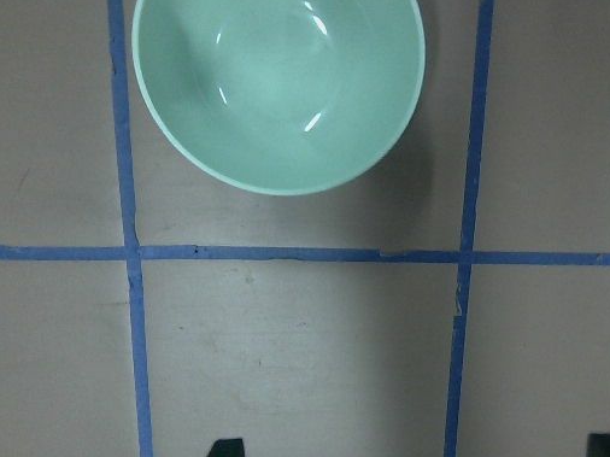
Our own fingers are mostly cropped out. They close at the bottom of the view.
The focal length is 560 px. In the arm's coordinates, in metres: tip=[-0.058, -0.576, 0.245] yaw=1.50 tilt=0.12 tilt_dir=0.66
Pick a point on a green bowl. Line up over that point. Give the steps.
Green bowl: at (281, 64)
Going straight down, the gripper lands at: (360, 258)
Error right in the picture ≈ -0.049 m
Error up in the picture ≈ 0.136 m
Picture right, in the arm's axes = (cos(yaw), sin(yaw)) = (cos(1.50), sin(1.50)) = (0.071, 0.997)
Picture up, in the arm's axes = (-sin(yaw), cos(yaw)) = (-0.997, 0.071)
Move = error right × picture right + error up × picture up = -0.049 × (0.071, 0.997) + 0.136 × (-0.997, 0.071) = (-0.139, -0.039) m
Goal = tip + move = (-0.058, -0.576) + (-0.139, -0.039) = (-0.197, -0.615) m
Length of the move = √((-0.139)² + (-0.039)²) = 0.144 m
Already lined up (within 0.02 m)? 0.144 ≥ 0.02, so no
